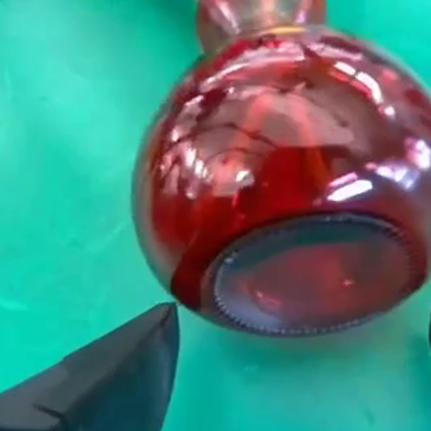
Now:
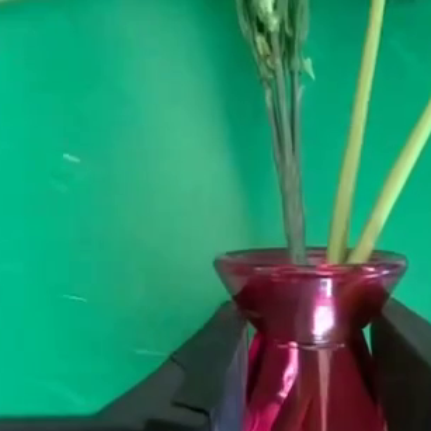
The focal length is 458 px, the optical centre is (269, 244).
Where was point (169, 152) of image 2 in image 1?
[68, 83]
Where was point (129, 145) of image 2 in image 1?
[32, 90]
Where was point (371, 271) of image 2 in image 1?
moved
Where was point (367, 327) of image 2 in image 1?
on the gripper
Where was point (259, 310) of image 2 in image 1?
on the gripper
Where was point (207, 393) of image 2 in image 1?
on the gripper
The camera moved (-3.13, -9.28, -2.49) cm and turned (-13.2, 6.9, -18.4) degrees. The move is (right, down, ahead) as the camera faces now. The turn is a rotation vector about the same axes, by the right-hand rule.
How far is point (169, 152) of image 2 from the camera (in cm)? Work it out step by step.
In image 1: (68, 83)
Lens distortion: small
Corrected for the turn = (68, 83) rotated by (13.2, -6.9, 18.4) degrees = (59, -143)
Shift in y = -143 - 152 = -295 px
Pixels from centre = -143 - 244 = -387 px
Depth = (focal length * move down - pixels from centre * move ahead) / shift = (458 * (-9.28) - (-387) * (-2.49)) / (-295) = (-4250.24 - 963.63) / (-295) = -5213.87 / (-295) = 17.7 cm
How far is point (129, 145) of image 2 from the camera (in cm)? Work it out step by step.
In image 1: (32, 90)
Lens distortion: small
Corrected for the turn = (32, 90) rotated by (13.2, -6.9, 18.4) degrees = (12, -152)
Shift in y = -152 - 145 = -297 px
Pixels from centre = -152 - 244 = -396 px
Depth = (focal length * move down - pixels from centre * move ahead) / shift = (458 * (-9.28) - (-396) * (-2.49)) / (-297) = (-4250.24 - 986.04) / (-297) = -5236.28 / (-297) = 17.6 cm
